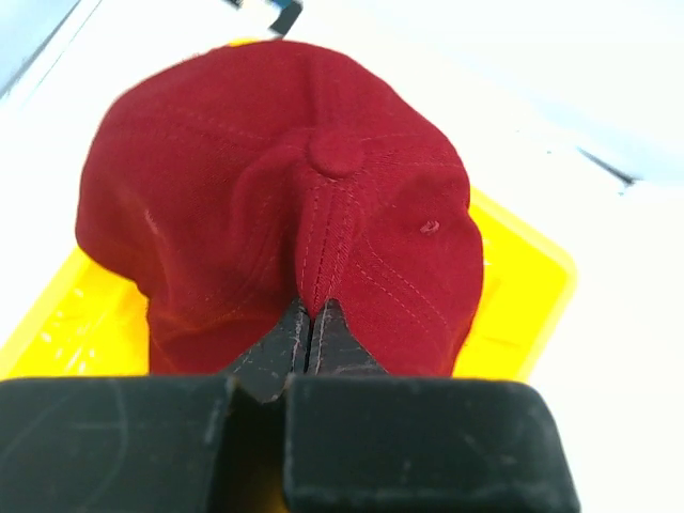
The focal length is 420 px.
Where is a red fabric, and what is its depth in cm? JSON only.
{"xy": [262, 175], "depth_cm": 12.5}
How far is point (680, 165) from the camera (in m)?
0.305
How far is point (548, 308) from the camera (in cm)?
24.5
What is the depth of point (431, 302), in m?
0.145
